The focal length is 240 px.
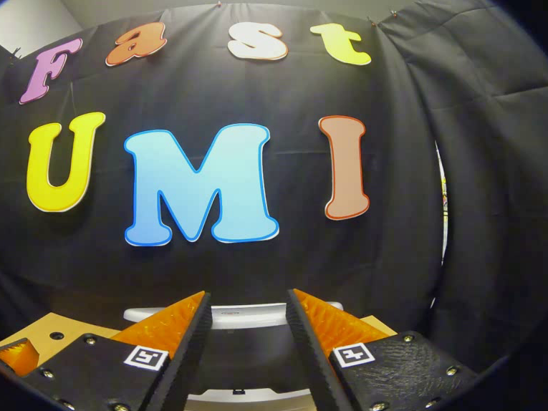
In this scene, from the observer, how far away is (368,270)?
0.626 m

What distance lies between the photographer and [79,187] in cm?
41.0

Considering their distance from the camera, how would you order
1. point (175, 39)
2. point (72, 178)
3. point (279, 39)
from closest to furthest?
point (72, 178) → point (175, 39) → point (279, 39)

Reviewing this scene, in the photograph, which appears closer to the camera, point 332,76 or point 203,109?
point 203,109

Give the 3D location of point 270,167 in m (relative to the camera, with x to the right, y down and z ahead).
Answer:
(-0.007, -0.098, 0.518)

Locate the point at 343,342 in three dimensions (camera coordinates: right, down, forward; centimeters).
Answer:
(3.3, 6.9, 8.1)

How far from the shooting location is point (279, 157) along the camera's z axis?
524 mm

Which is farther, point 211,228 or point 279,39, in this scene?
point 279,39

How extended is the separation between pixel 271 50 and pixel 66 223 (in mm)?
828

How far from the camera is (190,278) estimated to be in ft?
1.625

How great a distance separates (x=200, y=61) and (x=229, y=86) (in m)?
0.146

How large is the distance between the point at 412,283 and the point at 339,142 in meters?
0.572

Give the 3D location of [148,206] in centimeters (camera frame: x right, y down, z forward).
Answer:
(-28.2, 0.5, 46.0)

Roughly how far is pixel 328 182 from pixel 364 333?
19.69 inches

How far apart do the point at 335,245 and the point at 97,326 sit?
2.514 ft

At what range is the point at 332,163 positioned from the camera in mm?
557

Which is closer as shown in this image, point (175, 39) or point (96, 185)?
point (96, 185)

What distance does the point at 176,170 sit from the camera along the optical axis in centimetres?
47.0

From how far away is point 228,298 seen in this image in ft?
1.706

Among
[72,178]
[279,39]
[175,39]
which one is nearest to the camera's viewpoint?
[72,178]

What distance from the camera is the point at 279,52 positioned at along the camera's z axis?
21.92 inches

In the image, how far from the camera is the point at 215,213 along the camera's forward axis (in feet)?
1.600

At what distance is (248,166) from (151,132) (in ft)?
0.837
